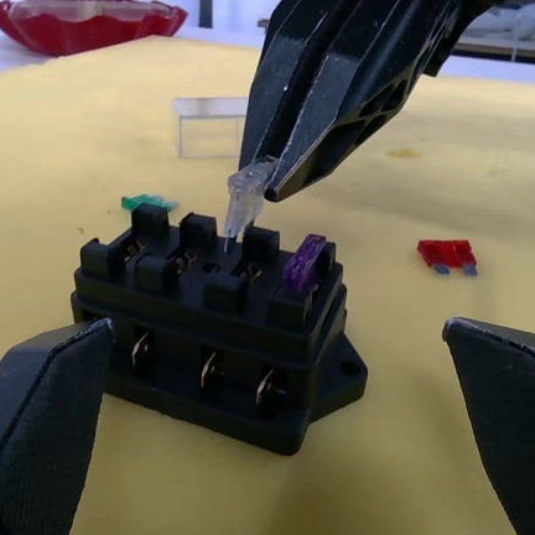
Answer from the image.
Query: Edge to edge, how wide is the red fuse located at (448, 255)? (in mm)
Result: Around 21 millimeters.
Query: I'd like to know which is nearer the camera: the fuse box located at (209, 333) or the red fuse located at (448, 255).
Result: The fuse box.
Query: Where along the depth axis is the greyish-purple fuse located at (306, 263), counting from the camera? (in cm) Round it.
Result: Around 12 centimeters.
